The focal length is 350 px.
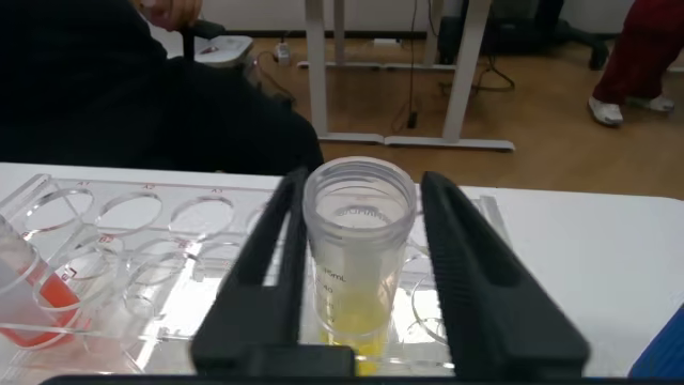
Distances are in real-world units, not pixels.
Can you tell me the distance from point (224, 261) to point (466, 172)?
4.577 ft

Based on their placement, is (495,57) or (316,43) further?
(495,57)

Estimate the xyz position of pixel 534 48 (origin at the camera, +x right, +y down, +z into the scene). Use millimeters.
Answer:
(1460, -1099, 2563)

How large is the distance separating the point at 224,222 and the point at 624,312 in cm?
25.6

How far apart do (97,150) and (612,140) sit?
2.025 m

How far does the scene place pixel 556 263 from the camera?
0.729ft

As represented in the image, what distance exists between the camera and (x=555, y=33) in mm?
2378

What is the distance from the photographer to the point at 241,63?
6.091 ft

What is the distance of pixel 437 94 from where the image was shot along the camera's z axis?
2034 millimetres

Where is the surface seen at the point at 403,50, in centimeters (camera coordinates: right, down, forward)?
(48.9, -110.3, 262.7)

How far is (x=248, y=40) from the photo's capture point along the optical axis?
77.90 inches

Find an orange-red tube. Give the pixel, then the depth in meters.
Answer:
(31,294), 0.146 meters

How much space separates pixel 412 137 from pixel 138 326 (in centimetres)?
155.8

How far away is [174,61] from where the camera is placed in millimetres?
754

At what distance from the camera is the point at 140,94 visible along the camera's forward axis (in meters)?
0.643

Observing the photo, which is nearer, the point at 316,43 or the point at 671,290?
the point at 671,290

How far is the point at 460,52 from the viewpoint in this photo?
4.368 ft
